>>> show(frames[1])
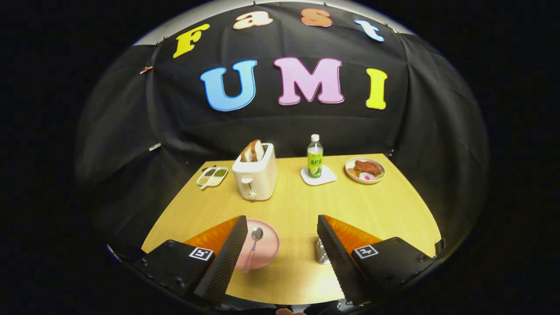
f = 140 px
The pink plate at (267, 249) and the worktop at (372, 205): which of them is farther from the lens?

the worktop

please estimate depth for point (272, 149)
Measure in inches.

22.8 inches

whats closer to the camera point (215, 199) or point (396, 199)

point (396, 199)

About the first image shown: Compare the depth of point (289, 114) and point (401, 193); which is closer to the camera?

point (401, 193)

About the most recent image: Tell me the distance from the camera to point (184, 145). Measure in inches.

32.5 inches

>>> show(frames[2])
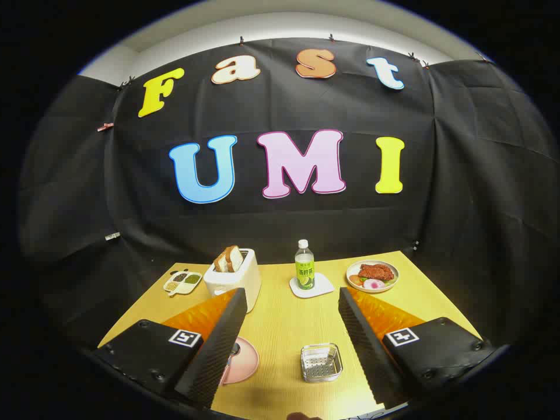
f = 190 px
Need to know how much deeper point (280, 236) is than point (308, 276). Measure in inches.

9.8 inches

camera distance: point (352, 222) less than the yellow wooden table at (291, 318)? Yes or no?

no

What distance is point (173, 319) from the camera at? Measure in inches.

3.3 inches

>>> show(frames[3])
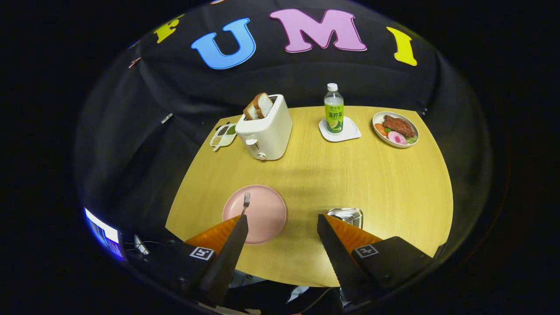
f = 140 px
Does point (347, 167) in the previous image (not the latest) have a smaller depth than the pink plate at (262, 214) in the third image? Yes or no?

no

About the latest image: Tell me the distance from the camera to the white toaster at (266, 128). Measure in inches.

15.1 inches

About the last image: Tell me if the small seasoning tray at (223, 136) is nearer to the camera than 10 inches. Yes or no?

no

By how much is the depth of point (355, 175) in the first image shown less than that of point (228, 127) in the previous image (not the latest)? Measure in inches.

5.8 inches

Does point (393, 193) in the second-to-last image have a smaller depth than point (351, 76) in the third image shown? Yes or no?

no

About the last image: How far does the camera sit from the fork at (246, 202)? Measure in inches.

16.4 inches

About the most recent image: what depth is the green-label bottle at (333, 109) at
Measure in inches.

15.5 inches

